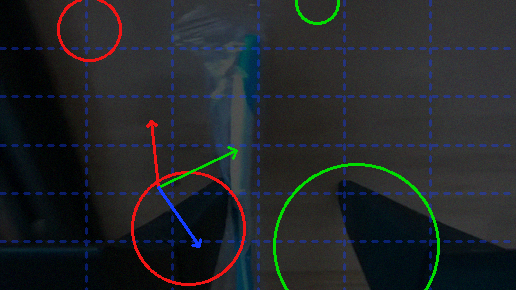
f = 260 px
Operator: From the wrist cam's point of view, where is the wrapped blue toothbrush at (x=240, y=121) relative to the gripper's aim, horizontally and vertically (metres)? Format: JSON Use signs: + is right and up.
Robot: {"right_m": -0.016, "up_m": 0.034}
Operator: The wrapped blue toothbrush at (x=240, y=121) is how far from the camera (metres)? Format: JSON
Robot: {"result_m": 0.087}
